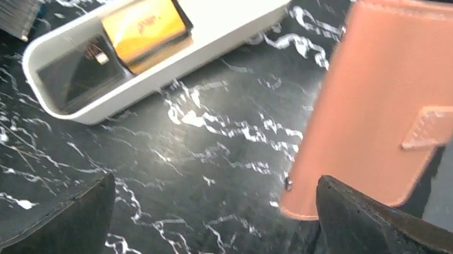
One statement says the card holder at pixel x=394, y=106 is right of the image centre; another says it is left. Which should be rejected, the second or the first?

the second

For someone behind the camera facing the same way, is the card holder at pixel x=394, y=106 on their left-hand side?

no

